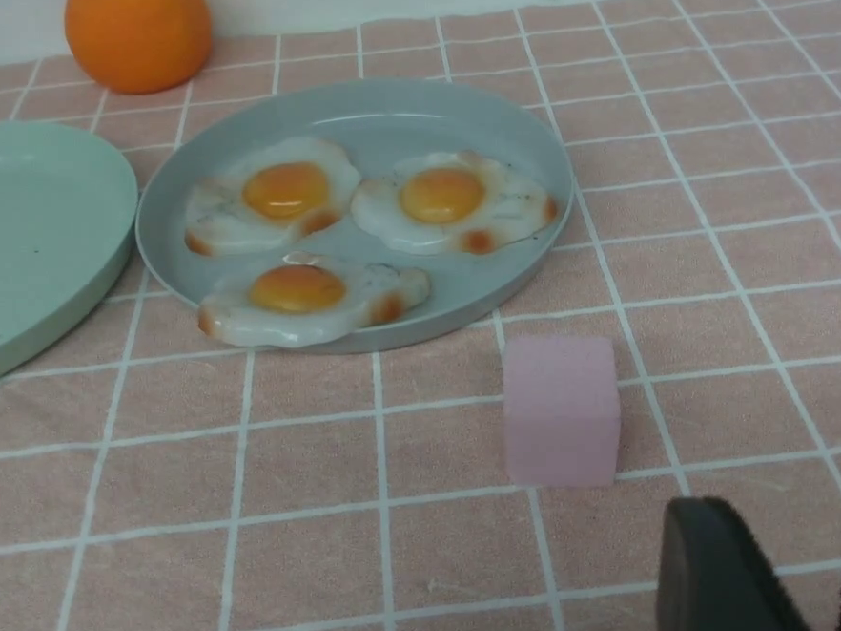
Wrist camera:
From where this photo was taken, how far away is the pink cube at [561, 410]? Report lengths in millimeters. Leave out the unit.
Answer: 250
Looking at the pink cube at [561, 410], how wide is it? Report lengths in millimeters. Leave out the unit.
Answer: 33
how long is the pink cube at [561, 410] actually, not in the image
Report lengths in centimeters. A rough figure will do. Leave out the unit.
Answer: 5
